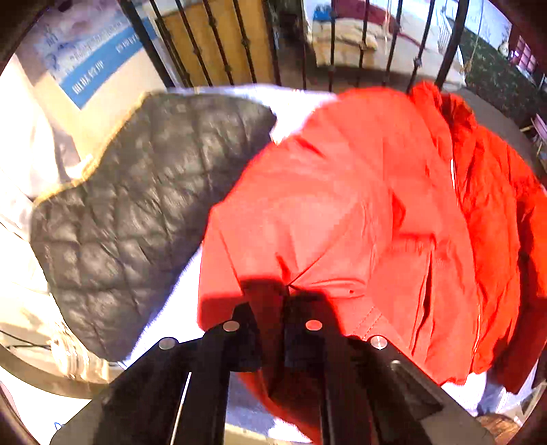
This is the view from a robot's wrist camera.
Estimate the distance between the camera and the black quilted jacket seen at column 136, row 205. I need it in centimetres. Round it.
About 22 centimetres.
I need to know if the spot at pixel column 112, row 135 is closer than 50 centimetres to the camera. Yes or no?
Yes.
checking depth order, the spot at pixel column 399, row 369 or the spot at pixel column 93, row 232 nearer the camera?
The spot at pixel column 399, row 369.
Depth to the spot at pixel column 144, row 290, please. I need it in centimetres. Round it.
About 22 centimetres.
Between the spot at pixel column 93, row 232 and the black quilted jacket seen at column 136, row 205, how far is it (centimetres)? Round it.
About 7 centimetres.
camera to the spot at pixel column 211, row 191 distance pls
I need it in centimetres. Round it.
About 26 centimetres.
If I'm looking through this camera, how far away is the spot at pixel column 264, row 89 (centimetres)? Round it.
About 40 centimetres.
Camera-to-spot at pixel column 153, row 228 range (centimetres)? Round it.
About 22 centimetres.
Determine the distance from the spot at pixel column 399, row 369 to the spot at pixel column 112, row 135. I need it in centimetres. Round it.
About 45 centimetres.
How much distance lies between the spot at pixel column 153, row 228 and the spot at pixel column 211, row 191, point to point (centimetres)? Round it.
About 9 centimetres.
